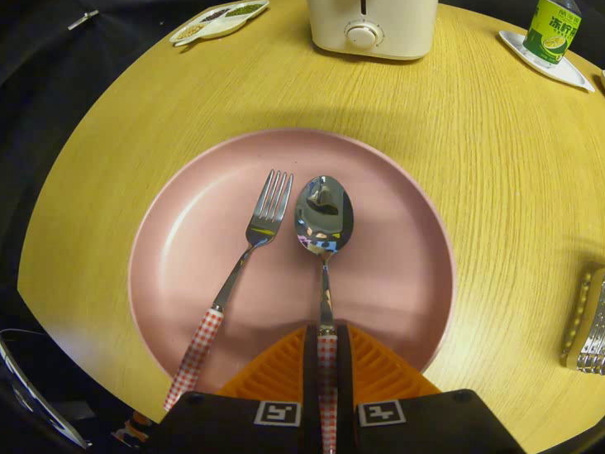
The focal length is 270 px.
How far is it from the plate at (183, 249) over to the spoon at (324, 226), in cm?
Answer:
About 9.8 cm apart.
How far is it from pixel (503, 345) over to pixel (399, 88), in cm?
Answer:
About 25.3 cm apart.
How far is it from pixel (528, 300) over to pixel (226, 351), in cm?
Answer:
About 20.3 cm apart.
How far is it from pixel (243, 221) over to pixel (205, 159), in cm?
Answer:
About 5.7 cm apart.
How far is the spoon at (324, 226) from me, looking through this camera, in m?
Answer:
Maybe 0.158 m.
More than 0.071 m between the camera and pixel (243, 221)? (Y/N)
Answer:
Y
